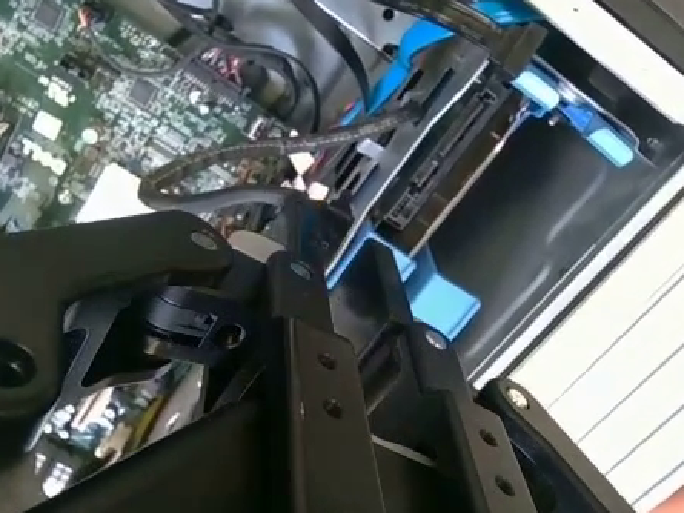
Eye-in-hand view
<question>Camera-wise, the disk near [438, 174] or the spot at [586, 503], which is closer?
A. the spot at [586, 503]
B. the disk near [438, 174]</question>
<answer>A</answer>
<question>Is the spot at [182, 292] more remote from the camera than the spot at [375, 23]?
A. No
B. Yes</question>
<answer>A</answer>
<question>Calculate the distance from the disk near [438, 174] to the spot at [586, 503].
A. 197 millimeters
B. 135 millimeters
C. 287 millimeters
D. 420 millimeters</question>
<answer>B</answer>
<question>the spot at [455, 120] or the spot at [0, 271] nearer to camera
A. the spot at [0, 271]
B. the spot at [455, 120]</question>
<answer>A</answer>
